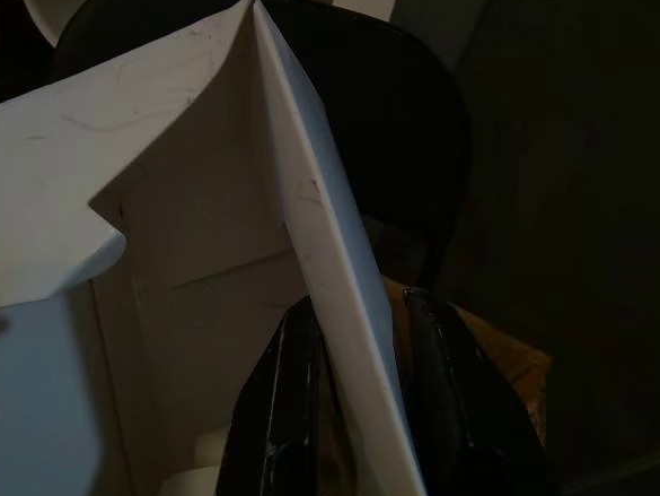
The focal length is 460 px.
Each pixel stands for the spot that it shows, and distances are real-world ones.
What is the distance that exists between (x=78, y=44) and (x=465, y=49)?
0.44 meters

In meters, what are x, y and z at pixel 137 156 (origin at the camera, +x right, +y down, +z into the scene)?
(-0.032, -0.015, 0.075)

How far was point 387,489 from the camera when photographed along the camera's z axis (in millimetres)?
71

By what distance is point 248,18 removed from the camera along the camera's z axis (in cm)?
7.9

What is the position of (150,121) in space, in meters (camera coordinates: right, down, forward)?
(-0.030, -0.022, 0.078)

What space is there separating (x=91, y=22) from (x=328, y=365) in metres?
0.42

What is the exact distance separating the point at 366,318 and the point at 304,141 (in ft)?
0.09

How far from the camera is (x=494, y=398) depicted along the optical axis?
0.07 meters

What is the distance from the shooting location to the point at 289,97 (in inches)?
2.76

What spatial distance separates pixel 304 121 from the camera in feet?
0.23

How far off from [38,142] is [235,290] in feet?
0.22

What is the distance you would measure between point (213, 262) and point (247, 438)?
7.4cm

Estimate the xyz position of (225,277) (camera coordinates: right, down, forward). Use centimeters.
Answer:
(-3.1, 0.8, 13.5)

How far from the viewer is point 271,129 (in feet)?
0.26

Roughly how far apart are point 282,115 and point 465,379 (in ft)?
0.16

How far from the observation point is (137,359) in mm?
138

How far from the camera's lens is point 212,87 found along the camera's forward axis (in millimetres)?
85

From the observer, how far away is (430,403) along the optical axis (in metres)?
0.07
